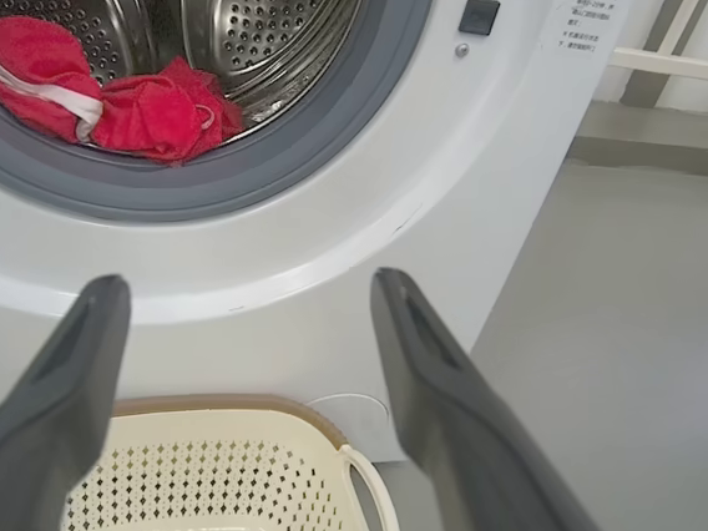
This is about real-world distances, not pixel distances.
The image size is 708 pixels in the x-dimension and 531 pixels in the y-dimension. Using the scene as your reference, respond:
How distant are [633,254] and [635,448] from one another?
0.53 meters

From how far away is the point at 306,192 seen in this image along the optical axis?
1.457ft

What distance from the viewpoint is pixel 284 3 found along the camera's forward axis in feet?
2.24

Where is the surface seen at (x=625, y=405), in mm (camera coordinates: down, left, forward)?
(189, -359, 880)

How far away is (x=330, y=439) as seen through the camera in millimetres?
520

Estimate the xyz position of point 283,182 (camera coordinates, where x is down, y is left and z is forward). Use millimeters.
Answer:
(-58, 51, 429)

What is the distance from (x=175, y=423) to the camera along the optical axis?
509 mm

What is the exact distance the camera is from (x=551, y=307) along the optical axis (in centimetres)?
103.5

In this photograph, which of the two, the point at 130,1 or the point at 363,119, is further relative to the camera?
the point at 130,1

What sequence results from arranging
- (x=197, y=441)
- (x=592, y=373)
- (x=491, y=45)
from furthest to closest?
(x=592, y=373) → (x=197, y=441) → (x=491, y=45)

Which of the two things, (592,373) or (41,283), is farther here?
(592,373)

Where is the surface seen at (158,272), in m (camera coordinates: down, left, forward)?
(0.007, 0.148, 0.447)

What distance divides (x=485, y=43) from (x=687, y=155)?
1442mm

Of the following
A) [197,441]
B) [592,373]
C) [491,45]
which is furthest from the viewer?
[592,373]

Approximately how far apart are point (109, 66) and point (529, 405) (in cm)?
66.9

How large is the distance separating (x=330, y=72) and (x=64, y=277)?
0.24 metres

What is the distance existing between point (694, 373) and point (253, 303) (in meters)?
0.78

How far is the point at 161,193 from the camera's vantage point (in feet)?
1.34

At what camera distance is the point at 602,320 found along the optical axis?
1.03 m

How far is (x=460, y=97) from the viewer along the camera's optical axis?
1.407ft

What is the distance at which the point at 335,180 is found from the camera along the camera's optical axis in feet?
1.46

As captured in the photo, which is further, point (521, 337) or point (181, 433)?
point (521, 337)

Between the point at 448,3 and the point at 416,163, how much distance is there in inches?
4.49
